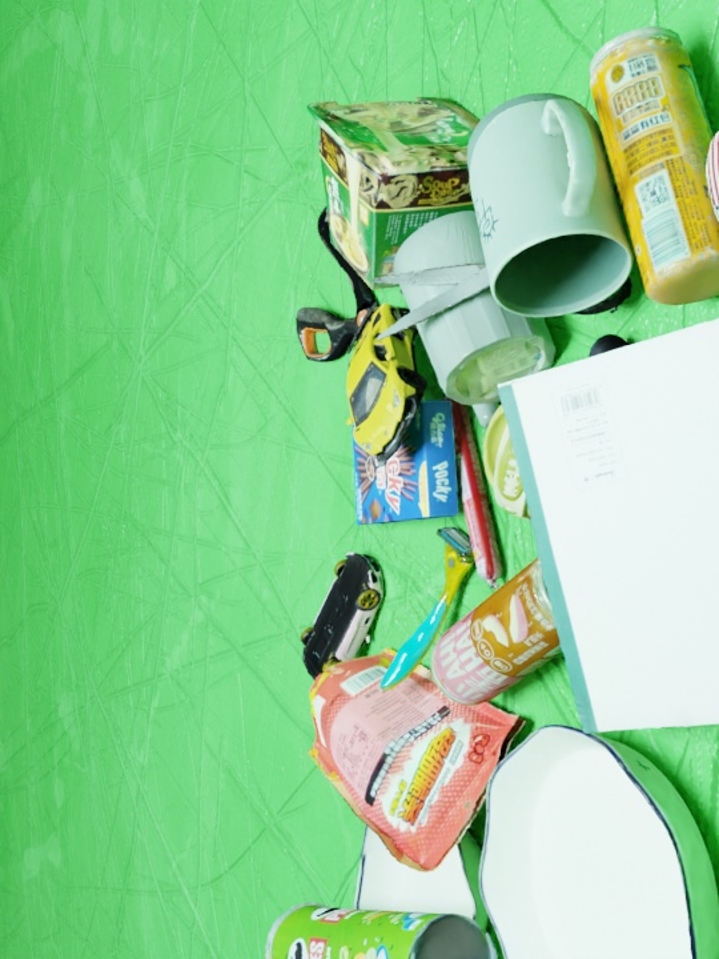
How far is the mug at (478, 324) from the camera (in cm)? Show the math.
Edges: (413, 232), (510, 381)
Actual span across the view ≈ 12.2 cm
Span in the image = √((510 − 413)² + (381 − 232)²) = 178 px
Focal length ≈ 1220 px
Depth = focal length × actual span ÷ span in the image = 1220 × 12.2 ÷ 178 = 83.6 cm
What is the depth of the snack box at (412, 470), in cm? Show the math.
Edges: (424, 401), (424, 519)
Actual span across the view ≈ 9.1 cm
Span in the image = 519 − 401 = 118 px
Depth = focal length × actual span ÷ span in the image = 1220 × 9.1 ÷ 118 = 94.1 cm
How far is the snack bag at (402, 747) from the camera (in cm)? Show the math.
Edges: (310, 689), (488, 783)
Actual span across the view ≈ 15.0 cm
Span in the image = √((488 − 310)² + (783 − 689)²) = 201 px
Depth = focal length × actual span ÷ span in the image = 1220 × 15.0 ÷ 201 = 91.0 cm
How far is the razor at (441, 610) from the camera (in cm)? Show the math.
Edges: (455, 527), (392, 687)
Actual span across the view ≈ 12.8 cm
Span in the image = √((455 − 392)² + (687 − 527)²) = 172 px
Depth = focal length × actual span ÷ span in the image = 1220 × 12.8 ÷ 172 = 90.8 cm
